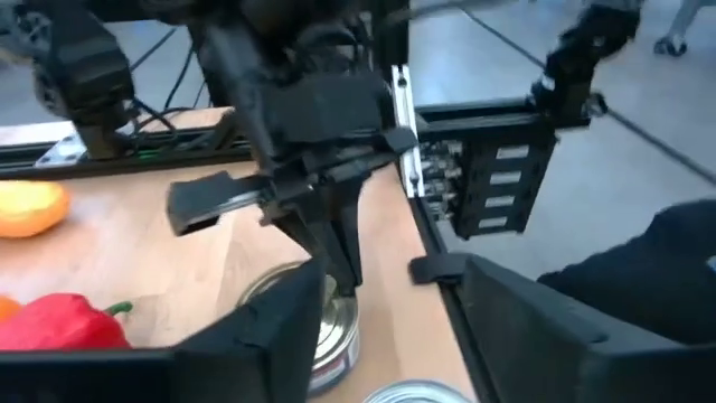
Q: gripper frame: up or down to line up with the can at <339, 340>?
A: down
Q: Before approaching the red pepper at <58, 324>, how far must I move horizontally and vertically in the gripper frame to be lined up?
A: left 0.195 m, then down 0.087 m
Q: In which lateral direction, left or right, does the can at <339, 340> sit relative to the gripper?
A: left
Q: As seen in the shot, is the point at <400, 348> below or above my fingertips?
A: below
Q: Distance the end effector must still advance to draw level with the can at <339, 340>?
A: approximately 0.099 m
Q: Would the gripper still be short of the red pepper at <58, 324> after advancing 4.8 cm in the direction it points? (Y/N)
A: Y
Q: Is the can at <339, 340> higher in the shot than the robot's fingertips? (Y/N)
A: N
